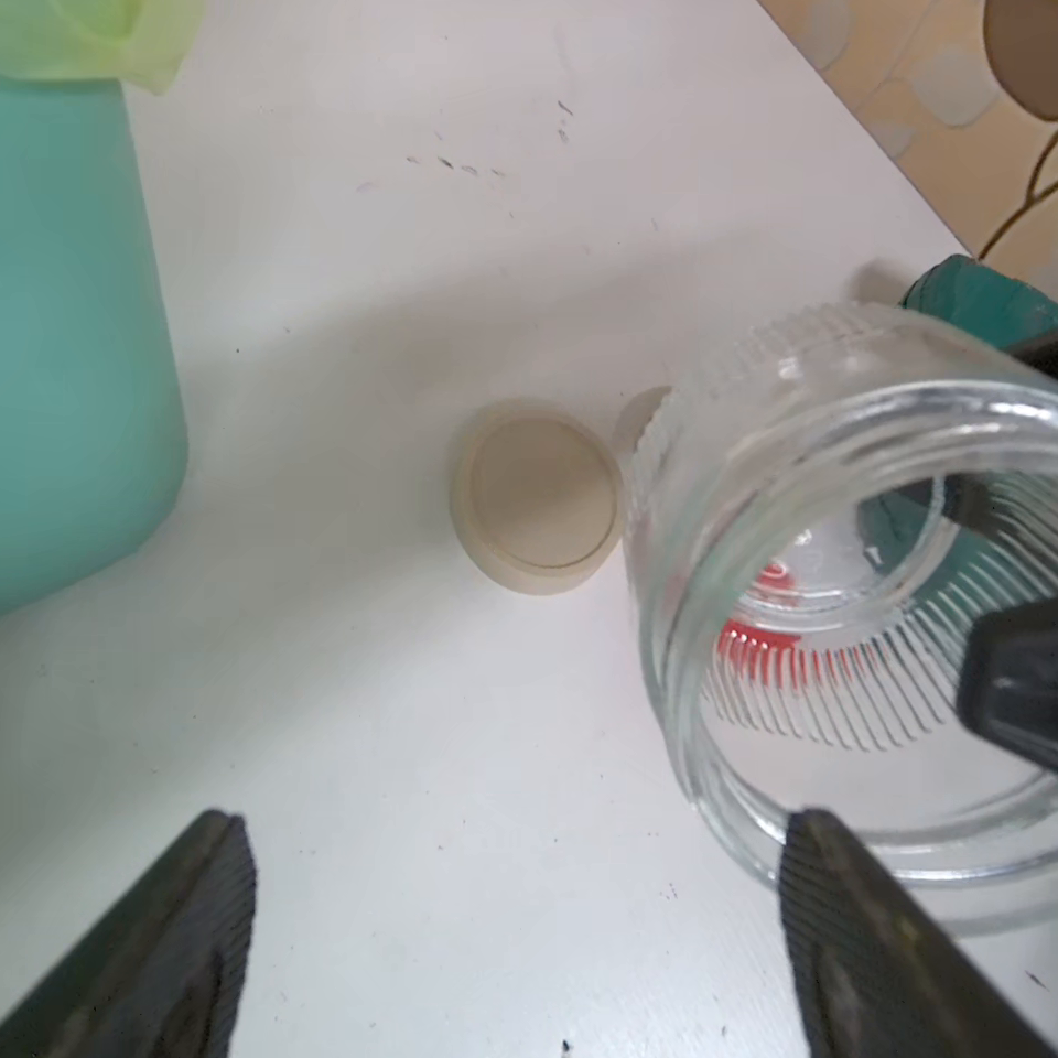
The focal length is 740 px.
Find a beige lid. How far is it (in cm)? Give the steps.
Location: (539, 494)
Opposite edges: (536, 402), (536, 594)
Span in the image = 594 - 402 = 192 px
Real span ≈ 8.7 cm
Distance = focal length · real span / span in the image = 740 · 8.7 / 192 = 33.5 cm
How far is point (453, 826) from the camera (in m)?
0.28
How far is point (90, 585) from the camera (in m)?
0.28
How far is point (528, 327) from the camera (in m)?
0.39
